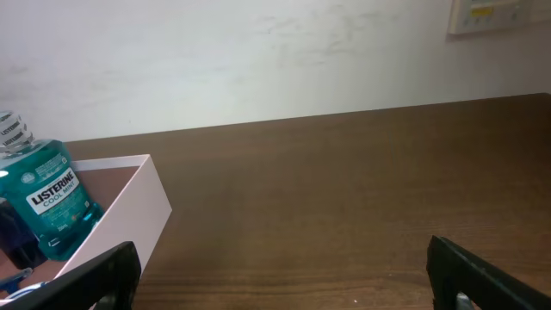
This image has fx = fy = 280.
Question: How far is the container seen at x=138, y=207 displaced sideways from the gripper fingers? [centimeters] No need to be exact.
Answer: 15 centimeters left.

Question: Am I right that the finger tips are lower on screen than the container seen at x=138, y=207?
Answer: Yes.

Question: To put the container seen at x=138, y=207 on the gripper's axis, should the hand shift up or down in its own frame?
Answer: Down.

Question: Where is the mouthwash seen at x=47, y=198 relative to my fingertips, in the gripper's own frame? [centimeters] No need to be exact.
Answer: 25 centimeters left, 10 centimeters down, 18 centimeters forward.

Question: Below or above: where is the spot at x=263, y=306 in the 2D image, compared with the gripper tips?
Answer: Below.

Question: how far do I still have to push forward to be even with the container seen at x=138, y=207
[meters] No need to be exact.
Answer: Approx. 0.19 meters.

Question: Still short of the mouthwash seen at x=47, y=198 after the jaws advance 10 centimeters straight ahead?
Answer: Yes.

